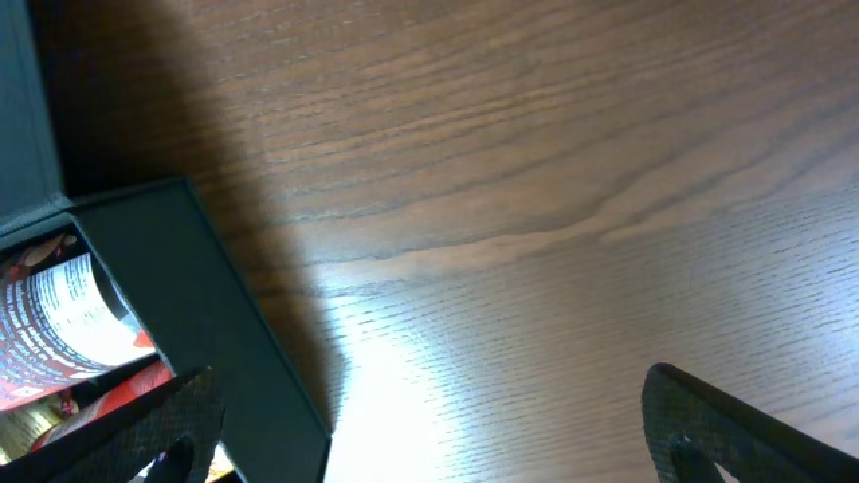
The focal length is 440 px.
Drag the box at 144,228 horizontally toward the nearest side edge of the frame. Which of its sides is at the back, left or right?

right

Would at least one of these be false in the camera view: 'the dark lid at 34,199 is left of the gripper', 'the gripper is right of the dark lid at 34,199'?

no

